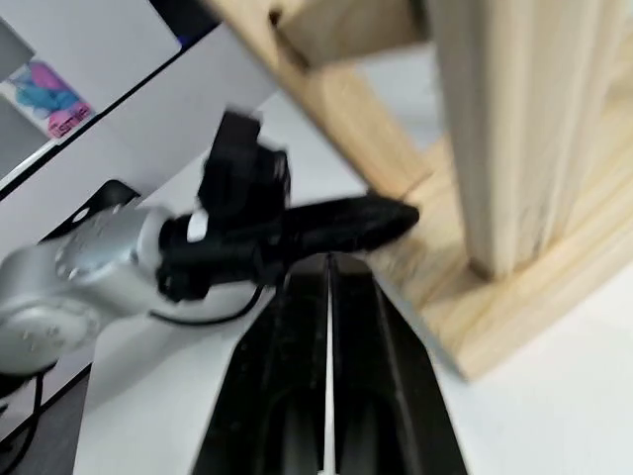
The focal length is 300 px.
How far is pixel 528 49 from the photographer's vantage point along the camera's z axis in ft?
0.199

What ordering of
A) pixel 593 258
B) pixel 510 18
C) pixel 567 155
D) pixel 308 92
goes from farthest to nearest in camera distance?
pixel 308 92 → pixel 593 258 → pixel 567 155 → pixel 510 18

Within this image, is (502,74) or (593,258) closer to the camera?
(502,74)

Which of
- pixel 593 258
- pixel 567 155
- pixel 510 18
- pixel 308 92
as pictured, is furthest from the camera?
pixel 308 92

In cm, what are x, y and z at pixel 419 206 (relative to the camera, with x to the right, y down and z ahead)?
(6.2, -2.9, 18.6)

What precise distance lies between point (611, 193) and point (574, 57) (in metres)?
0.099

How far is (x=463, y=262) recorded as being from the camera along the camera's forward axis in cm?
14.7

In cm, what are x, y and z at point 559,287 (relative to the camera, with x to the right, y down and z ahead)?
(9.7, 1.4, 12.2)

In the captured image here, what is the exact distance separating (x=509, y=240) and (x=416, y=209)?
7.1 centimetres

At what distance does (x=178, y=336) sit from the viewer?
0.271m

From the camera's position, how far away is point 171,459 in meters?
0.187

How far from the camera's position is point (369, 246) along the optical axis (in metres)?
0.177

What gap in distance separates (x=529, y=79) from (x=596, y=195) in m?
0.104

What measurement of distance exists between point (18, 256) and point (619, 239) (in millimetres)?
302

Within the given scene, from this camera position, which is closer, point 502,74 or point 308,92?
point 502,74

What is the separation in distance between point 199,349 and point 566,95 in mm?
261

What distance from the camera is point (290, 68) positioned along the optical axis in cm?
14.9

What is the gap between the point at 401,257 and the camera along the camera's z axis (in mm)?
169

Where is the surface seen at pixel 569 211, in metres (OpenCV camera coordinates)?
(0.097, -0.016, 0.116)

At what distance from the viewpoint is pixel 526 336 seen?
0.130m

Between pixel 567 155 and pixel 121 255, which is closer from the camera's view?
pixel 567 155

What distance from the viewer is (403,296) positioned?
0.155 m

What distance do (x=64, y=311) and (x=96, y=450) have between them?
0.447ft
